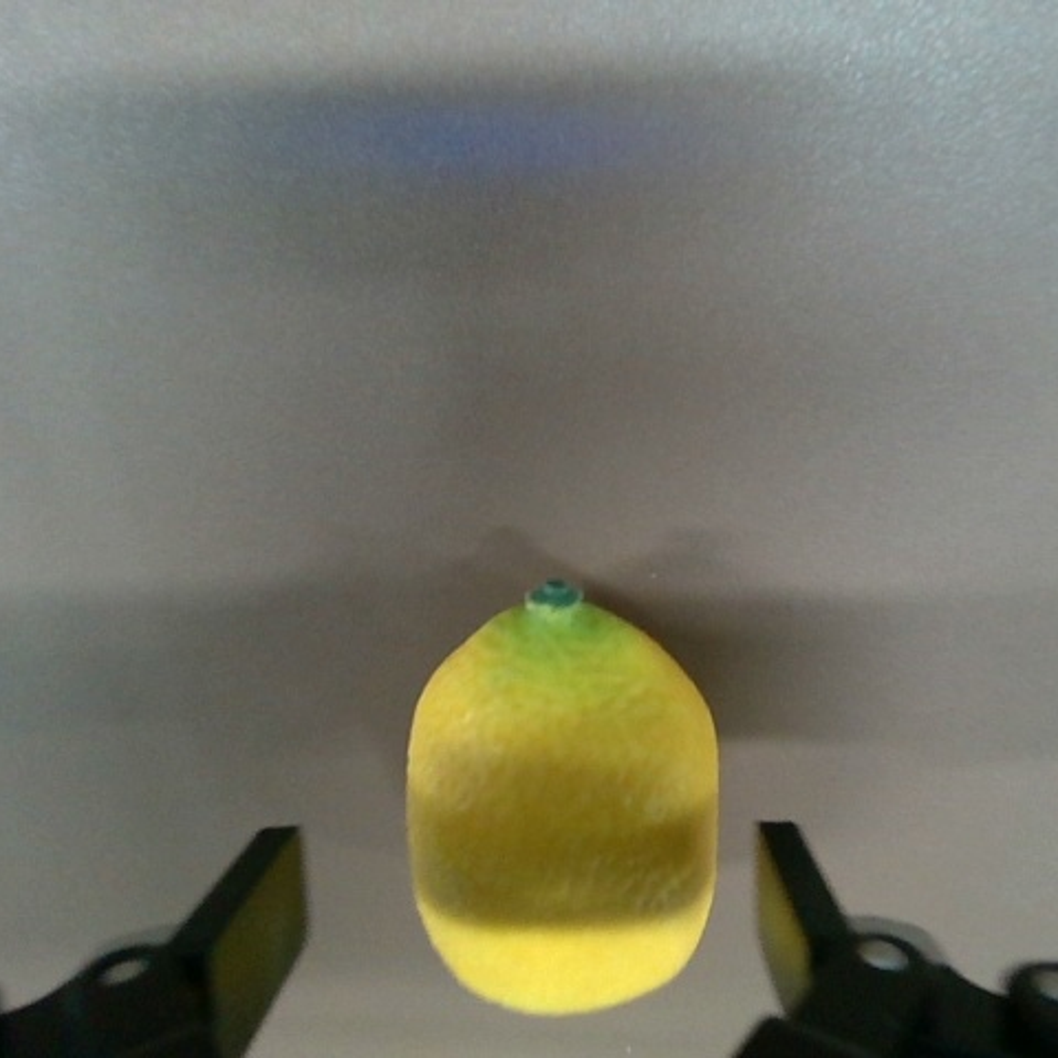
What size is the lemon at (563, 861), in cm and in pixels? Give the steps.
True size ~ 7.6 cm
Edges: (563, 583), (563, 1012)
Size in pixels = 1012 - 583 = 429 px
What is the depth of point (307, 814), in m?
0.212
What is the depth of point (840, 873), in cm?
20.3
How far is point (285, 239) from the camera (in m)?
0.150
